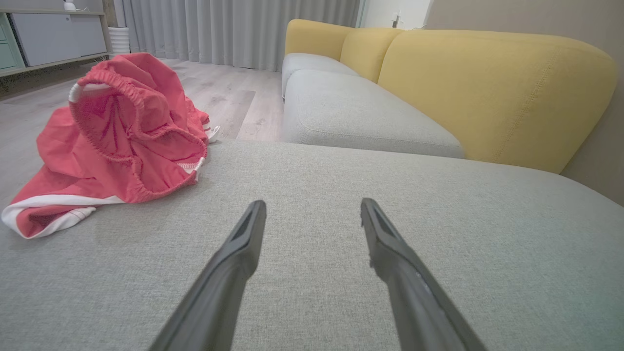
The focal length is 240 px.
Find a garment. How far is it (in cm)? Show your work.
Position in the image: (122, 143)
Opposite edges: (76, 83), (116, 202)
Span in the image = √((116 - 76)² + (202 - 83)²) = 126 px
True span ≈ 12.4 cm
Depth = focal length × true span / span in the image = 240 × 12.4 / 126 = 23.6 cm
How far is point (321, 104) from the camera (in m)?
0.81
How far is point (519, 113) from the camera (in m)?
0.65
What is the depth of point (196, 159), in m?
0.31
